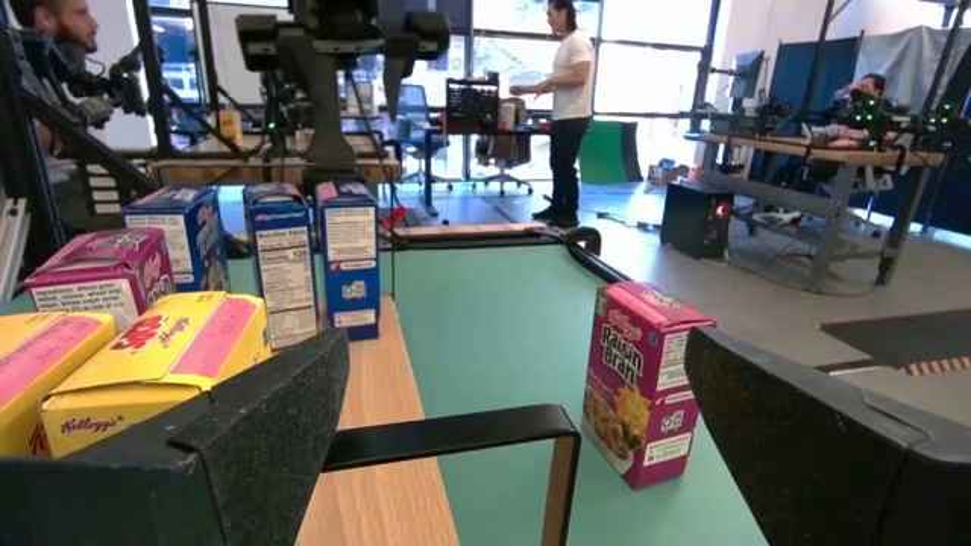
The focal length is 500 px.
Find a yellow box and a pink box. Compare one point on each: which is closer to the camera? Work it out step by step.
Yellow box: at (197, 340), depth ~ 15.5 cm
Pink box: at (639, 399), depth ~ 31.7 cm
Comparison: 15.5 < 31.7
Answer: yellow box
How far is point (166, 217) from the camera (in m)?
0.324
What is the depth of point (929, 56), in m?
3.767
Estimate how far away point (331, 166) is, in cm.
45.9
